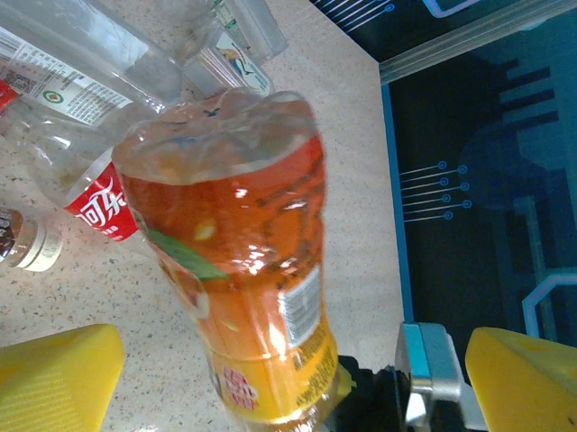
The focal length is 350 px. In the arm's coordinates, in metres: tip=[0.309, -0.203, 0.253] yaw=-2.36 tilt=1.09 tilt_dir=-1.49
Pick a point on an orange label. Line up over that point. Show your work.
Orange label: pixel (237, 238)
Going straight down, the gripper lands at: (23, 321)
Error right in the picture ≈ -0.004 m
Error up in the picture ≈ 0.030 m
Picture right, in the arm's axes = (cos(yaw), sin(yaw)) = (cos(-2.36), sin(-2.36)) = (-0.710, -0.704)
Picture up, in the arm's axes = (-sin(yaw), cos(yaw)) = (0.704, -0.710)
Move = error right × picture right + error up × picture up = -0.004 × (-0.710, -0.704) + 0.030 × (0.704, -0.710) = (0.024, -0.018) m
Target = tip + move = (0.309, -0.203) + (0.024, -0.018) = (0.333, -0.221) m
Distance to move = √(0.024² + (-0.018)²) = 0.030 m
Lined up before the move (within 0.02 m)? 0.030 ≥ 0.02, so no
